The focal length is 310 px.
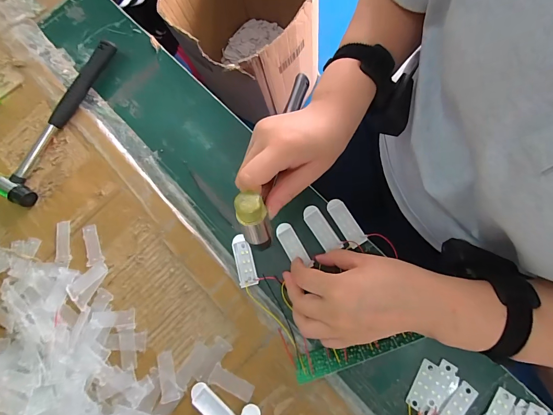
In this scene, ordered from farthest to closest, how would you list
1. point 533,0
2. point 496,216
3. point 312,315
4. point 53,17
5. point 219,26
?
point 219,26
point 53,17
point 312,315
point 496,216
point 533,0

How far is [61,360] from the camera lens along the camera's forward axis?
0.356 meters

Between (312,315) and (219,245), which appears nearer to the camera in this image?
(312,315)

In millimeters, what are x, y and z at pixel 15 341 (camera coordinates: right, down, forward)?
(-297, 152, 381)

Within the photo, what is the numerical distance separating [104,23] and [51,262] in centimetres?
33.7

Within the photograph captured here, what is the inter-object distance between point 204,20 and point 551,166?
3.479 ft

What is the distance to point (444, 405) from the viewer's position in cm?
30.7

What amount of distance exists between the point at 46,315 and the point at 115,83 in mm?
301

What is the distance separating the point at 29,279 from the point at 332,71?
16.45 inches

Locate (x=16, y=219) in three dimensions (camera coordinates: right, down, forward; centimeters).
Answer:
(-32.6, 1.3, 41.0)

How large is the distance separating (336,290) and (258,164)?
130 millimetres

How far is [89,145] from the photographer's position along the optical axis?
1.349 feet

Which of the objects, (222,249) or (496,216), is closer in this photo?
(496,216)

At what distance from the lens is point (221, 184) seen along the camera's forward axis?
38.4cm

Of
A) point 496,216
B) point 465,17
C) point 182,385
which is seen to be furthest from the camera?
point 182,385

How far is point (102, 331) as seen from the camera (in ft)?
1.203

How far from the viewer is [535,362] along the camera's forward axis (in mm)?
261

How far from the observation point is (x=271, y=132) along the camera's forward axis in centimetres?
24.7

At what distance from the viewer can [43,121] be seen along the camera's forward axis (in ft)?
1.395

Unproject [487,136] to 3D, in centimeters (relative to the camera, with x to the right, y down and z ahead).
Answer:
(15.5, -5.2, 21.5)

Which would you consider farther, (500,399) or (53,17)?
(53,17)

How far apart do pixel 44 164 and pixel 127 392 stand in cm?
29.8

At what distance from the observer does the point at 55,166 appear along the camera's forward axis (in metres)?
0.416
